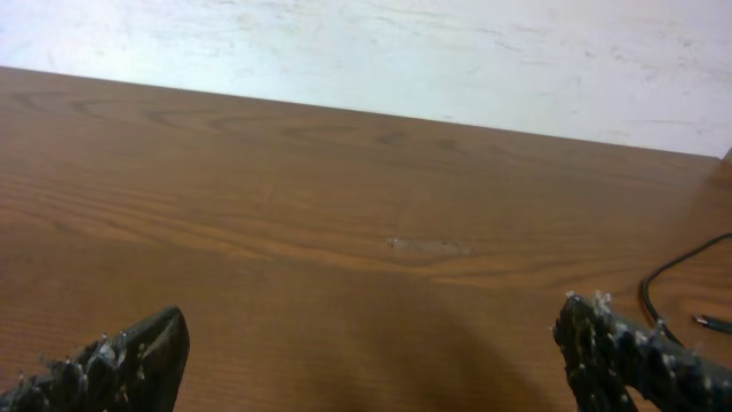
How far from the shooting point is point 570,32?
0.51 meters

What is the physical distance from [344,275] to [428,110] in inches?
14.37

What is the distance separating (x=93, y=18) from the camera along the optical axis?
0.56 metres

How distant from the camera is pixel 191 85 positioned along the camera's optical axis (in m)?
0.60

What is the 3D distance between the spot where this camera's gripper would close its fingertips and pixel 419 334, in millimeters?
203

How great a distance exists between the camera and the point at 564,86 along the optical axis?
556 millimetres

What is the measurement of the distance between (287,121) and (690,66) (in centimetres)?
58.7

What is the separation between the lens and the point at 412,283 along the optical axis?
0.32 meters

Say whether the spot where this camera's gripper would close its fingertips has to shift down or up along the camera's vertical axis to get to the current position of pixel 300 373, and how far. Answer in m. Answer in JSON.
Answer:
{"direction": "down", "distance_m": 0.079}

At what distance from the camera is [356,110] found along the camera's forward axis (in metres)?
0.60

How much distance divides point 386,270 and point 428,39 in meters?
0.37

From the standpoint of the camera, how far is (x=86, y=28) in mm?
565

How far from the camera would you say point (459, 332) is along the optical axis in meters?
0.29

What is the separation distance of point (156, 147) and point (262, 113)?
6.37 inches

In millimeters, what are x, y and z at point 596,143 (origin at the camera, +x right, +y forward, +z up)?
(382, 601, 99)

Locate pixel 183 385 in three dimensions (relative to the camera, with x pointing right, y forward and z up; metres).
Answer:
(-0.114, 0.235, -0.115)

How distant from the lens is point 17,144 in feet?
1.41

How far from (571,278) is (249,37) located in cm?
52.7

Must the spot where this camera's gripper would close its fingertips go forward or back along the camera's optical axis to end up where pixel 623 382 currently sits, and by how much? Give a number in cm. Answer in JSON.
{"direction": "back", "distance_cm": 2.8}

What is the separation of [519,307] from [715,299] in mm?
197

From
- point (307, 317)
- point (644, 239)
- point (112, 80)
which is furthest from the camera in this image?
point (112, 80)

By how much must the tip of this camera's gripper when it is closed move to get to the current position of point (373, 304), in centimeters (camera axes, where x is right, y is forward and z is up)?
(0.9, 20.6, -4.7)

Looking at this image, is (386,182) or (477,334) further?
(386,182)

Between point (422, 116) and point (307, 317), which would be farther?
point (422, 116)

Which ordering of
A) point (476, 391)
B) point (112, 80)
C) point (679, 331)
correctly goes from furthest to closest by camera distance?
1. point (112, 80)
2. point (679, 331)
3. point (476, 391)

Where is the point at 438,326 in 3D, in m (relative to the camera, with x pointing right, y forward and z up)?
(0.059, 0.289, -0.096)
